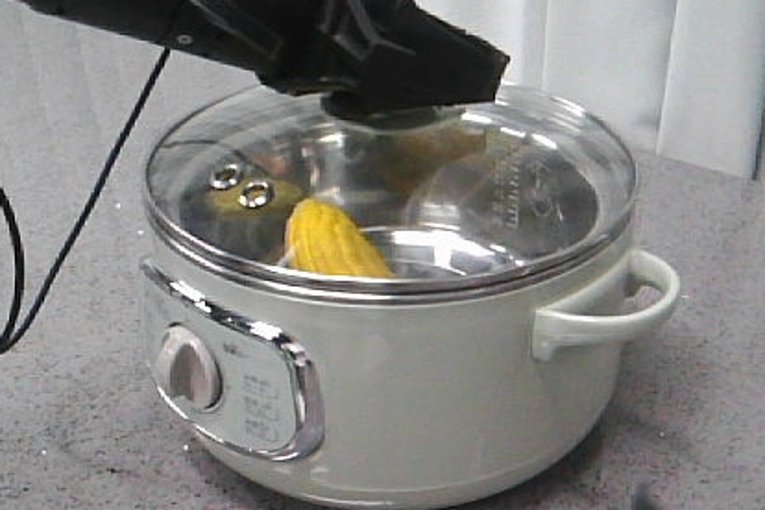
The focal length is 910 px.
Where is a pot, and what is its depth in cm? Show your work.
Location: (424, 387)
Opposite edges: (145, 301), (677, 297)
Apparent span = √((677 - 145)² + (301 - 297)²) = 532 px
Real span ≈ 23.2 cm
Distance from the camera = focal length · real span / apparent span = 910 · 23.2 / 532 = 39.7 cm
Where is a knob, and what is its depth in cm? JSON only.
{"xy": [185, 368], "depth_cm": 39.5}
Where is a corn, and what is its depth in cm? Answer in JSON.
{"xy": [324, 242], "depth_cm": 47.4}
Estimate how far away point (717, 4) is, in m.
0.686
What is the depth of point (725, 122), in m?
0.731
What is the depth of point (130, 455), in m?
0.478
